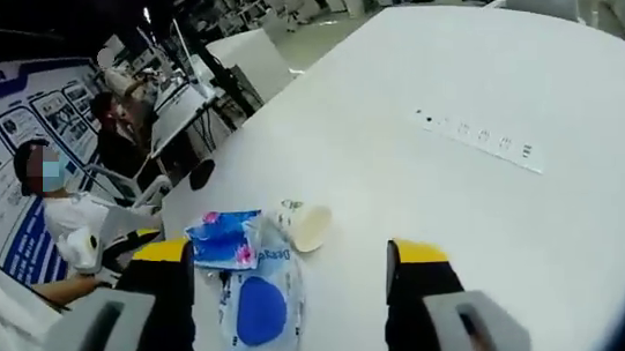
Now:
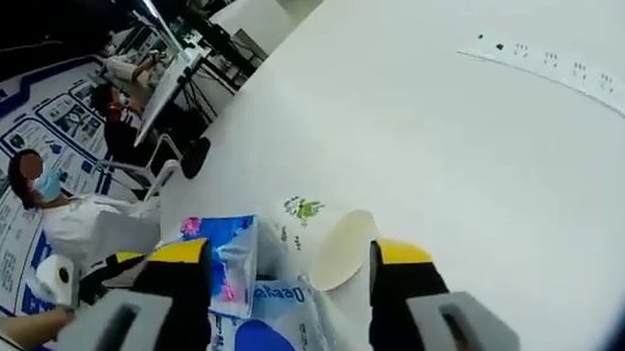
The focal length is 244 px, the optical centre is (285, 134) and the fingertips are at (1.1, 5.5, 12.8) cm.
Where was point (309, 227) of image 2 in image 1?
[296, 213]
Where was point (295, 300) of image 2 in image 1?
[284, 259]
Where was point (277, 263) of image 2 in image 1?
[274, 236]
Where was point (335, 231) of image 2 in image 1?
[308, 216]
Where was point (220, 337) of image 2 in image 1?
[228, 291]
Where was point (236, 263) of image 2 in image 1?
[250, 233]
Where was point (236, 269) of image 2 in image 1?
[250, 237]
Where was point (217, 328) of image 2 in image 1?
[225, 286]
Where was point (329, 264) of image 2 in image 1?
[307, 235]
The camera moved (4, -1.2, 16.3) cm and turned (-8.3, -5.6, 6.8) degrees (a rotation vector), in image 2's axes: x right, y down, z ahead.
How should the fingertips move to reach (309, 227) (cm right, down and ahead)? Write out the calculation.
Match in image 1: (296, 213)
Lens distortion: small
Without the rotation = (296, 213) rotated by (8.3, 5.6, -6.8) degrees = (326, 173)
Disparity in y = 173 − 227 = -54 px
Pixels from centre = 173 − 134 = 39 px
Depth = (focal length × move down − pixels from centre × move ahead) ÷ disparity = (244 × (-1.2) − 39 × 16.3) ÷ (-54) = (-292.8 − 635.7) ÷ (-54) = -928.5 ÷ (-54) = 17.2 cm
Right of the camera ≈ 1.8 cm
Down from the camera ≈ 7.0 cm
Offset = (right, down, depth) − fingertips = (1.8, 7.0, 17.2) − (1.1, 5.5, 12.8) = (0.7, 1.5, 4.4) cm
Between the fingers? no
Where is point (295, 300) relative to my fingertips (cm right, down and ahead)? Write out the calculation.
Match in image 1: (284, 259)
Lens distortion: too large to triangulate
Estimated depth ≈ 17.2 cm
Right of the camera ≈ 0.9 cm
Down from the camera ≈ 14.2 cm
Offset = (right, down, depth) − fingertips = (0.9, 14.2, 17.2) − (1.1, 5.5, 12.8) = (-0.2, 8.7, 4.4) cm
Between the fingers? no
